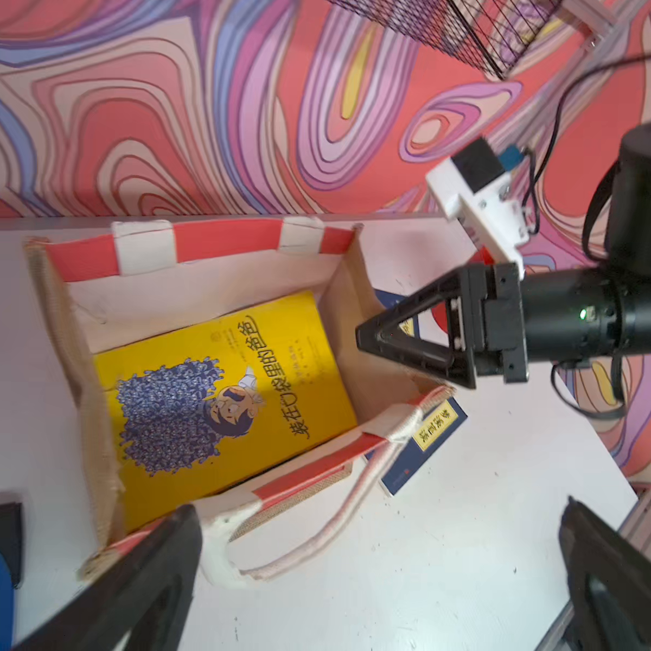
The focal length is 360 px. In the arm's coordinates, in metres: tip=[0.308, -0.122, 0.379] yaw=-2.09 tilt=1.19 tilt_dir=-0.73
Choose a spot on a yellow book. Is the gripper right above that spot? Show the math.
Yellow book: at (225, 394)
Where the gripper would land: (204, 598)
Error right in the picture ≈ -0.033 m, after correcting for the viewing angle (in raw pixels, the point is right of the landing spot)
Error up in the picture ≈ 0.143 m
Picture right, in the arm's axes = (cos(yaw), sin(yaw)) = (cos(-2.09), sin(-2.09)) = (-0.496, -0.868)
Picture up, in the arm's axes = (-sin(yaw), cos(yaw)) = (0.868, -0.496)
Move = error right · picture right + error up · picture up = -0.033 · (-0.496, -0.868) + 0.143 · (0.868, -0.496) = (0.140, -0.042) m
Goal = tip + move = (0.308, -0.122) + (0.140, -0.042) = (0.448, -0.164) m
Distance to move = √(0.140² + (-0.042)²) = 0.146 m
Lined up (within 0.02 m)? 0.146 ≥ 0.02, so no
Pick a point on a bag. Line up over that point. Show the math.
Bag: at (134, 283)
Where the gripper would land: (204, 598)
Error right in the picture ≈ -0.117 m
Error up in the picture ≈ 0.167 m
Picture right, in the arm's axes = (cos(yaw), sin(yaw)) = (cos(-2.09), sin(-2.09)) = (-0.496, -0.868)
Picture up, in the arm's axes = (-sin(yaw), cos(yaw)) = (0.868, -0.496)
Move = error right · picture right + error up · picture up = -0.117 · (-0.496, -0.868) + 0.167 · (0.868, -0.496) = (0.203, 0.019) m
Goal = tip + move = (0.308, -0.122) + (0.203, 0.019) = (0.511, -0.103) m
Distance to move = √(0.203² + 0.019²) = 0.204 m
Already lined up (within 0.02 m)? 0.204 ≥ 0.02, so no
